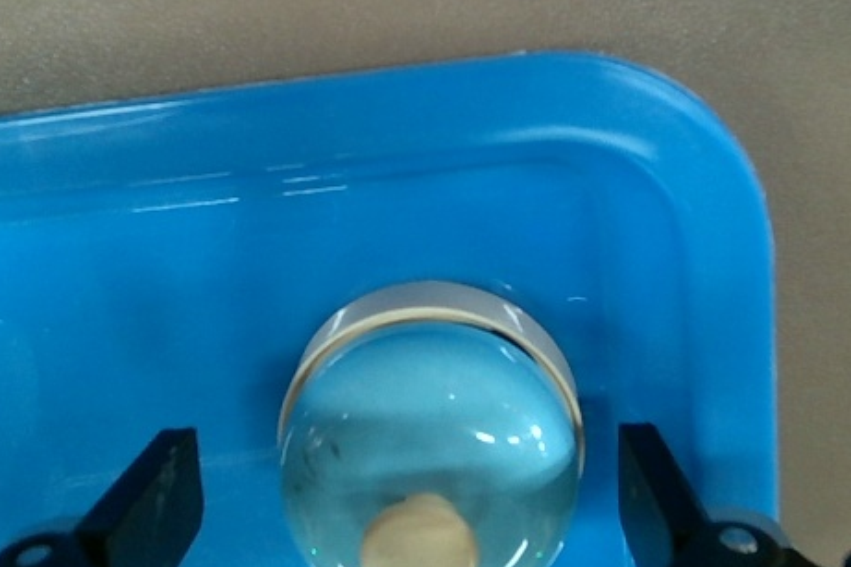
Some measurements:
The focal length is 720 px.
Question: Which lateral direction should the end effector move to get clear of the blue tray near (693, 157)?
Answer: Left

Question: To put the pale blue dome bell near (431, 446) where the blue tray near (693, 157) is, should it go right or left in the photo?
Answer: Right

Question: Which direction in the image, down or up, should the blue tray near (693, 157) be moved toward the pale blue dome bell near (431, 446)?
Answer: Down

